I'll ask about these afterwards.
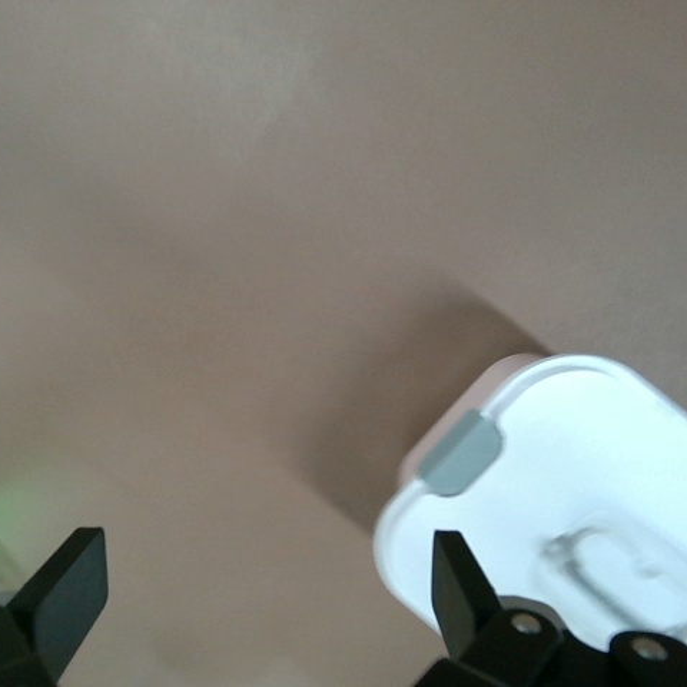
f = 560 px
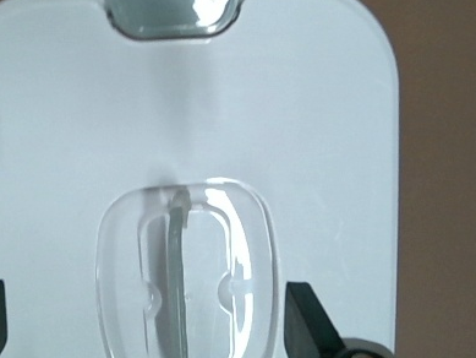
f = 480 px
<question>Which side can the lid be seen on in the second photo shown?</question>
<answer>left</answer>
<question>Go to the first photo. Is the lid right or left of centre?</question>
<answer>right</answer>
